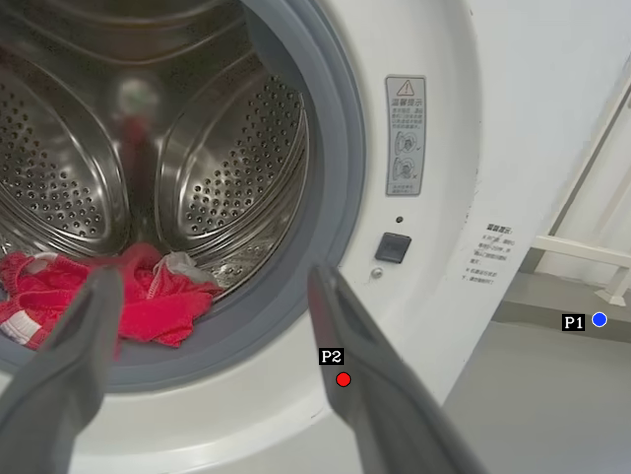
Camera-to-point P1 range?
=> 1600 millimeters.
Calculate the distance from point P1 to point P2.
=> 1739 millimeters.
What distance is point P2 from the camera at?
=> 85 millimeters.
